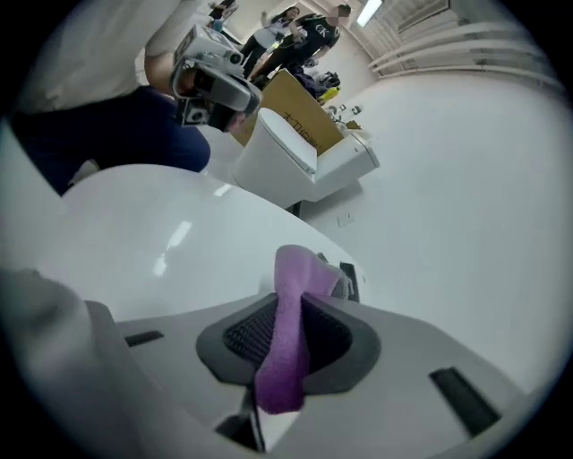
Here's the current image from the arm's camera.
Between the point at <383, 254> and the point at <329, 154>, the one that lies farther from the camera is the point at <329, 154>.
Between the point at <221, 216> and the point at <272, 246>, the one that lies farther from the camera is the point at <272, 246>.
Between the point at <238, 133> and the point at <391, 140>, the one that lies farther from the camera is the point at <238, 133>.
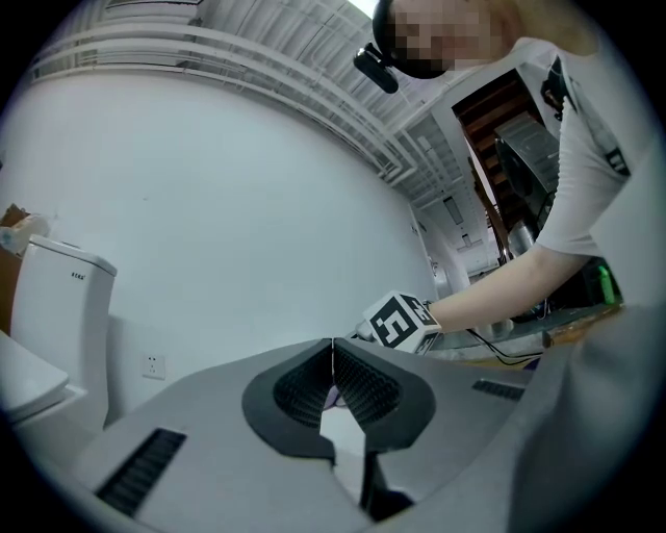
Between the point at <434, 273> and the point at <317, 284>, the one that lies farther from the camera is the point at <434, 273>.
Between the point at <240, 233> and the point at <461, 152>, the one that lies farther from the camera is the point at <461, 152>.
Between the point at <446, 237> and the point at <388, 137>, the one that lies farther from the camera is the point at <446, 237>.
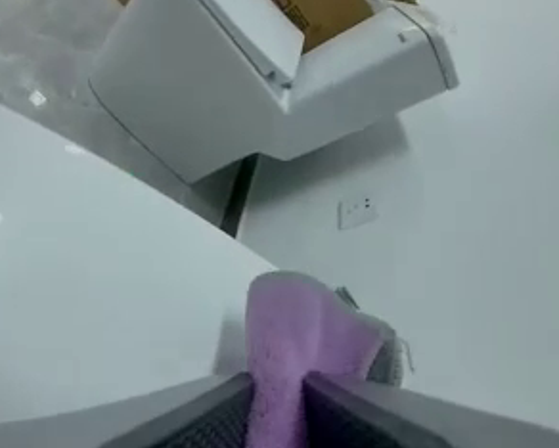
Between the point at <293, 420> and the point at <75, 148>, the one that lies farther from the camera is the point at <75, 148>.
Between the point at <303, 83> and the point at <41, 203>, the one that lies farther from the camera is the point at <303, 83>.
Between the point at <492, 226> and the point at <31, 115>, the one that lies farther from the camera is the point at <31, 115>.
